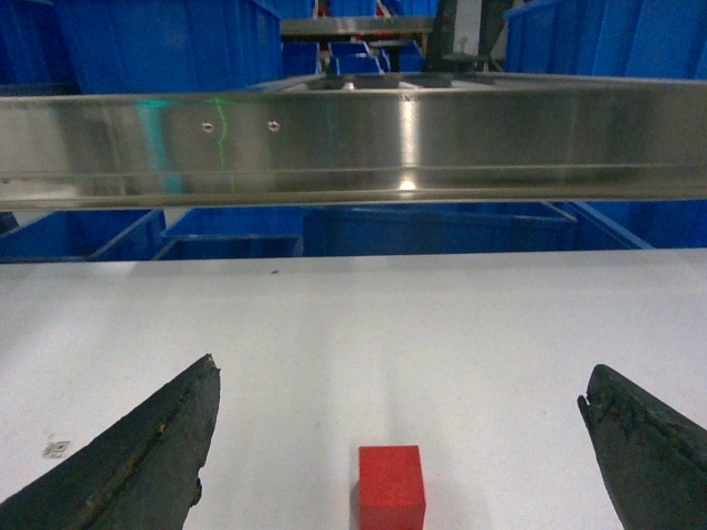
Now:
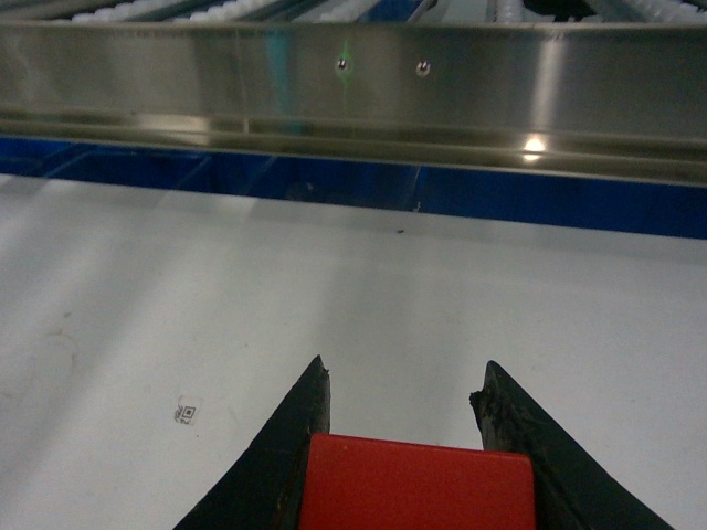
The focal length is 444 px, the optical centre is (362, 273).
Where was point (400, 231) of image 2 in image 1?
[274, 272]
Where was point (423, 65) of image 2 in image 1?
[273, 123]
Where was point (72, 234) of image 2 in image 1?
out of view
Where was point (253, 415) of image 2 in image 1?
hidden
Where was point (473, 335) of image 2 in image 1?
[344, 338]
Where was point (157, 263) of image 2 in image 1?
[27, 324]
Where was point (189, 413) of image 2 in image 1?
[61, 447]
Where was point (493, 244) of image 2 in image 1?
[355, 272]
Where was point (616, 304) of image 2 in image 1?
[457, 301]
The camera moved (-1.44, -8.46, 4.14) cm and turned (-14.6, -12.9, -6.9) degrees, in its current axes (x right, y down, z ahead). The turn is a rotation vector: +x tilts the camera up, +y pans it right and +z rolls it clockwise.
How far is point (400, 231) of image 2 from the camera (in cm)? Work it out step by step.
In image 1: (274, 272)
Lens distortion: small
Corrected for the turn = (274, 272) rotated by (14.6, 12.9, 6.9) degrees = (382, 152)
Disparity in y = 152 - 231 = -79 px
Pixels from centre = 152 - 273 = -121 px
Depth = (focal length * move down - pixels from centre * move ahead) / disparity = (444 * (-8.46) - (-121) * 4.14) / (-79) = (-3756.24 - (-500.94)) / (-79) = -3255.3 / (-79) = 41.2 cm
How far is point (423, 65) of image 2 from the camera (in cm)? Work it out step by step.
In image 1: (273, 123)
Lens distortion: small
Corrected for the turn = (273, 123) rotated by (14.6, 12.9, 6.9) degrees = (398, -20)
Disparity in y = -20 - 65 = -85 px
Pixels from centre = -20 - 273 = -293 px
Depth = (focal length * move down - pixels from centre * move ahead) / disparity = (444 * (-8.46) - (-293) * 4.14) / (-85) = (-3756.24 - (-1213.02)) / (-85) = -2543.22 / (-85) = 29.9 cm
